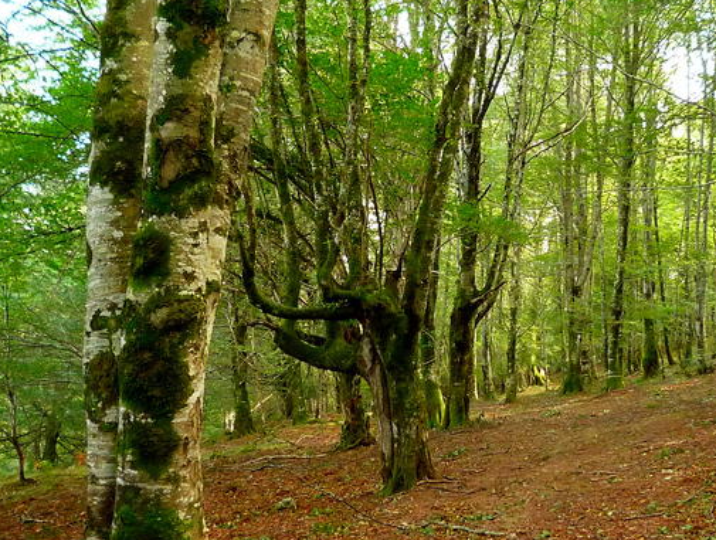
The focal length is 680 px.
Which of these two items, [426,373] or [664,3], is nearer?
[664,3]

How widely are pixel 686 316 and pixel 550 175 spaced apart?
12.0 metres

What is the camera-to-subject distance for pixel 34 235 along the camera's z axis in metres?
10.4

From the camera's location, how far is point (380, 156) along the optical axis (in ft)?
39.2

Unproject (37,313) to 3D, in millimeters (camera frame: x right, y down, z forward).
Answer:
(-7807, 1038, 17112)

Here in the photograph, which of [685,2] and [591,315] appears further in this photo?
[591,315]

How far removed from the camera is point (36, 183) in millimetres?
11141

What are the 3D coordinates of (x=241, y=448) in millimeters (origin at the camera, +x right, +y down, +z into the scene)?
(-2601, 4030, 15814)

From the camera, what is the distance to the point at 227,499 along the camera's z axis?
10817mm

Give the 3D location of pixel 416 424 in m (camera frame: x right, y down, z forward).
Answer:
(0.85, 2.18, 9.74)

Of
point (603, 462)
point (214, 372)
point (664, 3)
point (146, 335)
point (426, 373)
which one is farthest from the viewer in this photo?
point (214, 372)

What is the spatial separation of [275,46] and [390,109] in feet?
7.27

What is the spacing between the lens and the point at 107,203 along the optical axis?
436cm

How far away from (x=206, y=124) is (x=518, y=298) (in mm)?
21108

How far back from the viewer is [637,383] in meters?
20.0

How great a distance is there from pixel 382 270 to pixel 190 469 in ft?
20.9

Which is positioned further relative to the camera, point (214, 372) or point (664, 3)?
point (214, 372)

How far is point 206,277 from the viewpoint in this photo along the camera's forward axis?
372cm

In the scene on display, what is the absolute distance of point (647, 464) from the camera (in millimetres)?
9519

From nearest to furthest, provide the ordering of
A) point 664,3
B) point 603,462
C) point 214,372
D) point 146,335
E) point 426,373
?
point 146,335 → point 664,3 → point 603,462 → point 426,373 → point 214,372

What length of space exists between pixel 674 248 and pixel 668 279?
6505mm

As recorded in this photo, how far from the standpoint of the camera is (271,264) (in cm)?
1133

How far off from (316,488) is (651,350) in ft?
44.5
